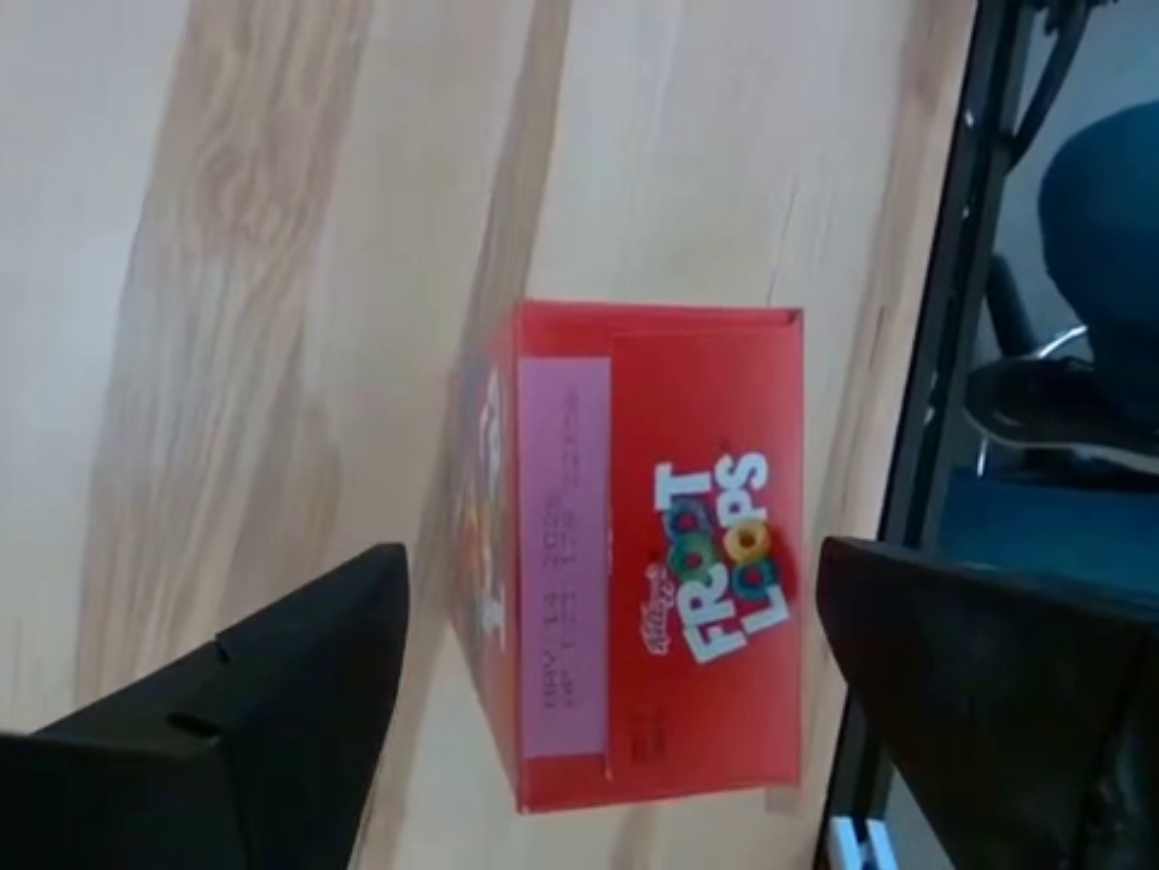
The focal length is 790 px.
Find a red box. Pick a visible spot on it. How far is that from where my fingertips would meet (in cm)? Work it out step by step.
Where the fingertips would meet: at (613, 580), depth: about 11.0 cm
Red box: at (626, 479), depth: about 10.8 cm
Ahead = object depth - fingertip depth = 10.8 - 11.0 = -0.2 cm
Right of the fingertips: about 0.2 cm
Down from the fingertips: about -1.4 cm
Straight-line distance = sqrt(ahead^2 + right^2 + down^2) = sqrt((-0.2)^2 + 0.2^2 + (-1.4)^2) = 1.4 cm
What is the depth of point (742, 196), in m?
0.245
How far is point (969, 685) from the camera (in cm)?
7.3
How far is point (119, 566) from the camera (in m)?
0.208
